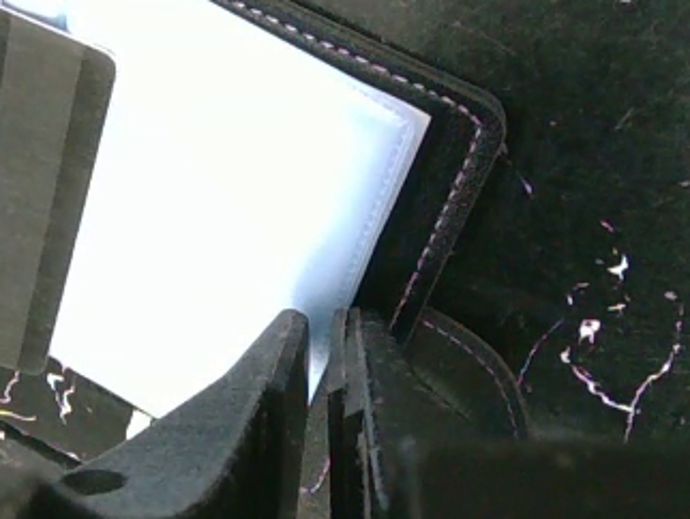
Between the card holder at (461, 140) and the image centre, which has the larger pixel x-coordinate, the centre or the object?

The object.

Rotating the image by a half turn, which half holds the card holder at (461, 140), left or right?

Left.

